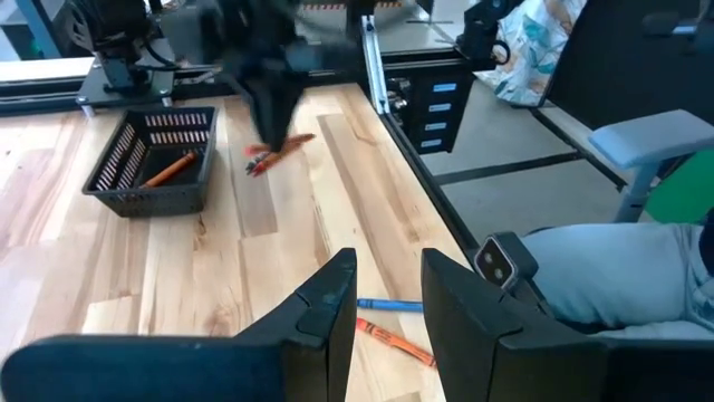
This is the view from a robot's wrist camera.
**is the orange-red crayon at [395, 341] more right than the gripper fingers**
Yes

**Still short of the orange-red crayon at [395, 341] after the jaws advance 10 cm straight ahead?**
Yes

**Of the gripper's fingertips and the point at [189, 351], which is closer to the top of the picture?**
The gripper's fingertips

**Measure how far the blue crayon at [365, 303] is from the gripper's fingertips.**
Roughly 23.5 cm

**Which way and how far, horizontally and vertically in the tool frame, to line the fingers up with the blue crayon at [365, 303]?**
0.5 cm to the left and 14.4 cm down

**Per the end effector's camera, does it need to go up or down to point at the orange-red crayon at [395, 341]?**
Down

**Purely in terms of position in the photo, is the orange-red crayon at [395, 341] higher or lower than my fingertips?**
Lower

